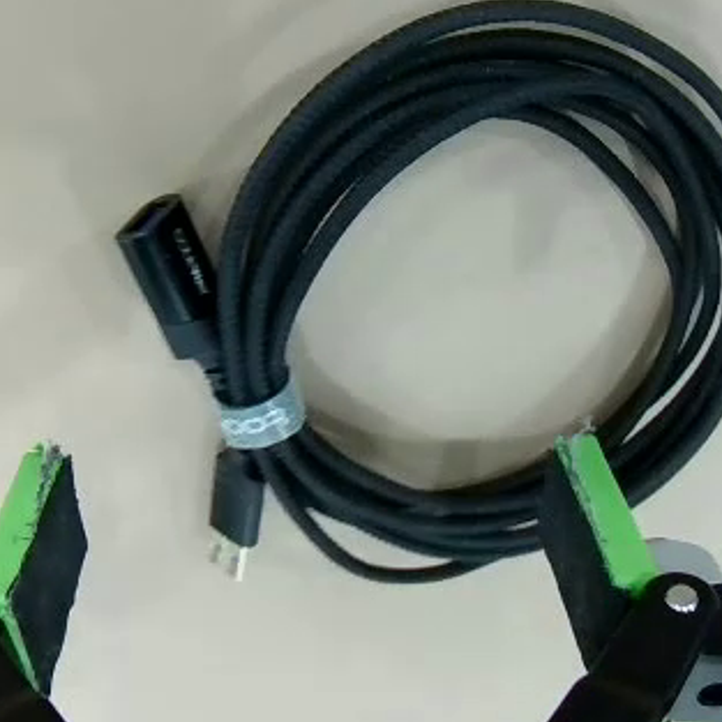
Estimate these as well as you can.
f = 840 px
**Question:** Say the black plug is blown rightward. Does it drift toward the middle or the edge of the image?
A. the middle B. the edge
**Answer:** A. the middle

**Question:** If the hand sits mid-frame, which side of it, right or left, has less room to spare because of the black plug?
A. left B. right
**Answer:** A. left

